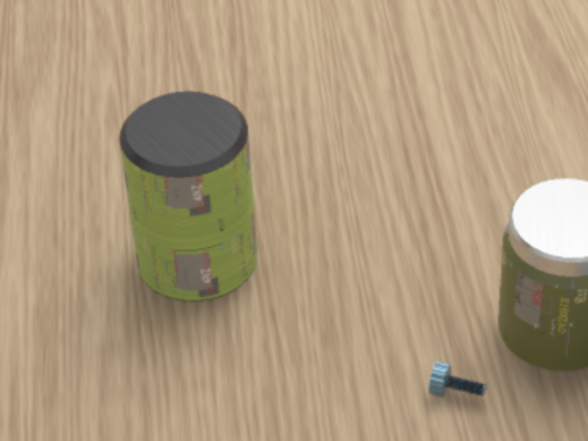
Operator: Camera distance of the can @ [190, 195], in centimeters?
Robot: 101.1
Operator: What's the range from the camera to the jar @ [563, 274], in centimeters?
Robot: 96.6
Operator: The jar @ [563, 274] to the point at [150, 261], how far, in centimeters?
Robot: 25.1
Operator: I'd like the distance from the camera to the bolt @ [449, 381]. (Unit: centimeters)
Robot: 100.7
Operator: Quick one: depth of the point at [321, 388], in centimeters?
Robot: 102.3
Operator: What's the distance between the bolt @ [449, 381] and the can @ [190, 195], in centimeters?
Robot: 18.2
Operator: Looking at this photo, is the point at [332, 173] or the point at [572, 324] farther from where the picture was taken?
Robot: point at [332, 173]
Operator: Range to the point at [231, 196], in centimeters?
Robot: 102.6
